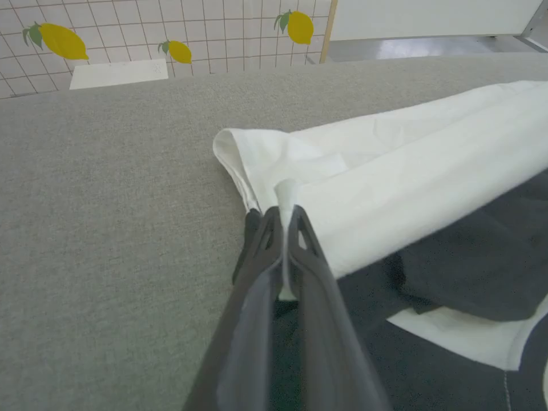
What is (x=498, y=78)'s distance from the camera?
35.6 cm

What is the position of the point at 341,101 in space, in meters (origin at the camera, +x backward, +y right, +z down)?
(-0.288, 0.070, -0.109)

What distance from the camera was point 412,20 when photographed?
104.6 centimetres

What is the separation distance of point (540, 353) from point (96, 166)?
0.317 m

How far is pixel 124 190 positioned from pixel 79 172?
0.044 m

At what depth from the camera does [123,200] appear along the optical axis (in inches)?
7.83

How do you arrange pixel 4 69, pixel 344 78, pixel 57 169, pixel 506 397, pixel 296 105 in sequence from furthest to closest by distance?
1. pixel 4 69
2. pixel 344 78
3. pixel 296 105
4. pixel 57 169
5. pixel 506 397

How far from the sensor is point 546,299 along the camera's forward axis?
167 millimetres

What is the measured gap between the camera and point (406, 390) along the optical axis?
0.465 feet

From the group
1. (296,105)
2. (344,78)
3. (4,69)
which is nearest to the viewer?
(296,105)

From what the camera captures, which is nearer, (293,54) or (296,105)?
(296,105)

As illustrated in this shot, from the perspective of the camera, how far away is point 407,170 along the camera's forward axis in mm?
167

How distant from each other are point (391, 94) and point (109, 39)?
690 mm

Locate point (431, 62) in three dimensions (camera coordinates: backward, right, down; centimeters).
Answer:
(-37.2, 21.5, -19.6)

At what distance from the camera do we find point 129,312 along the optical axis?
0.156 metres

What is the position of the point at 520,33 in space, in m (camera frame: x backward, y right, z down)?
(-1.267, 1.193, -0.830)

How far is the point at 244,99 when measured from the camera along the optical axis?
0.924 feet

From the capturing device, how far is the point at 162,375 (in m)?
0.140

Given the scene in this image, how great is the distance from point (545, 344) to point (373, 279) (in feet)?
0.340

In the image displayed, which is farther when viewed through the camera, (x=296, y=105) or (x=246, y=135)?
(x=296, y=105)

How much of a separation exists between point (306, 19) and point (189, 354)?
2.815 feet

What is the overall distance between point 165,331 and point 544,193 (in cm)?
28.5

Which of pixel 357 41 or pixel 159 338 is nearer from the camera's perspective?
pixel 159 338
